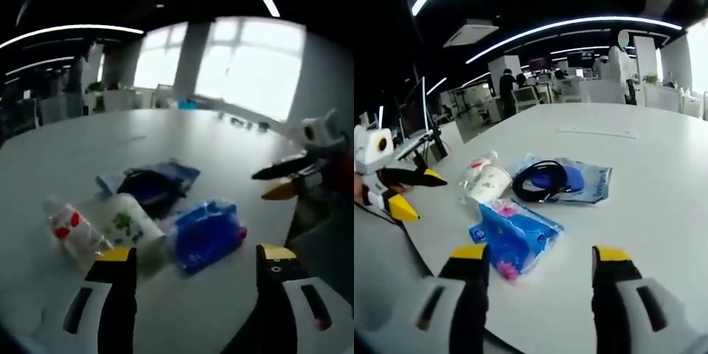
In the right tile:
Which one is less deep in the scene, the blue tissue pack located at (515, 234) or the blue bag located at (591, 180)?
Should be the blue tissue pack.
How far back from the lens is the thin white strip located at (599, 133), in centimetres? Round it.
Its depth is about 48 cm.
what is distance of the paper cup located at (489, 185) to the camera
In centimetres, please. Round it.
Maybe 28 cm.
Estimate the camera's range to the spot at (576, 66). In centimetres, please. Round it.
That's 256 cm.
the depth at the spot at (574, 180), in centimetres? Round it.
That's 29 cm.
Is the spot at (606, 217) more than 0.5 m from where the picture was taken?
no
